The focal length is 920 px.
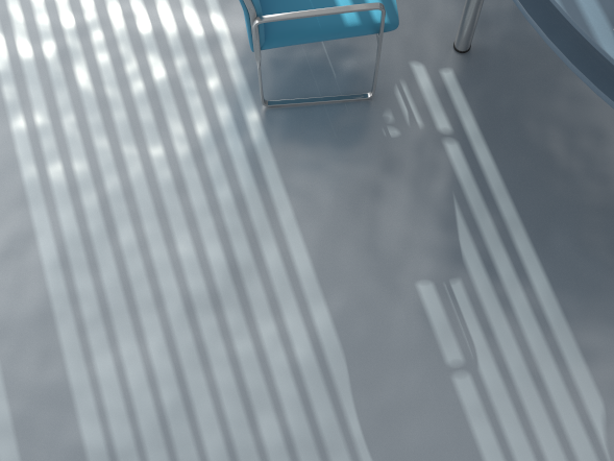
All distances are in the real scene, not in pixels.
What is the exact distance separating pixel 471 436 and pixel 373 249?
677mm

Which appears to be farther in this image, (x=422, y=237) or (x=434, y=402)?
(x=422, y=237)

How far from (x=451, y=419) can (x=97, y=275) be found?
124 centimetres

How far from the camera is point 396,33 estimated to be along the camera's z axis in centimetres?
340

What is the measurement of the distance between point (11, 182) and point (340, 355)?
1.29m

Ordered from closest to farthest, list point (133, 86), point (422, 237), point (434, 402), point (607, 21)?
point (607, 21) → point (434, 402) → point (422, 237) → point (133, 86)

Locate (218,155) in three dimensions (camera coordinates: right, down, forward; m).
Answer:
(-0.31, -0.26, 3.22)

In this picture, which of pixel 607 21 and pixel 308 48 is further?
pixel 308 48

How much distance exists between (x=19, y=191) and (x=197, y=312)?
77 cm

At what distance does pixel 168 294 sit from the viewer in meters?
3.03

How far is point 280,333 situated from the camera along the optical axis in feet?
9.78

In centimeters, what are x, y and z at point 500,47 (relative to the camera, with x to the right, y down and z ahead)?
(70, -66, 338)

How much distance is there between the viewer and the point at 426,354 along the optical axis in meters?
2.96

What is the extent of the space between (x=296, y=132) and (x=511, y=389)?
1129mm

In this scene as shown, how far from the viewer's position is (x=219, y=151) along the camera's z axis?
3.23m

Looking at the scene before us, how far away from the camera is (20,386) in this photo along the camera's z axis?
292 cm

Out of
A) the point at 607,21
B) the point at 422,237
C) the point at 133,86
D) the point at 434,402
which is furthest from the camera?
the point at 133,86

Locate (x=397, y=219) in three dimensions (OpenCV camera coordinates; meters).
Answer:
(0.30, -0.04, 3.13)

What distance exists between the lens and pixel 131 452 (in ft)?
9.33

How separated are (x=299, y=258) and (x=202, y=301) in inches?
13.9

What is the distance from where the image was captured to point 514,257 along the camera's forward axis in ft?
10.1

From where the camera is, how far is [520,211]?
10.3 ft
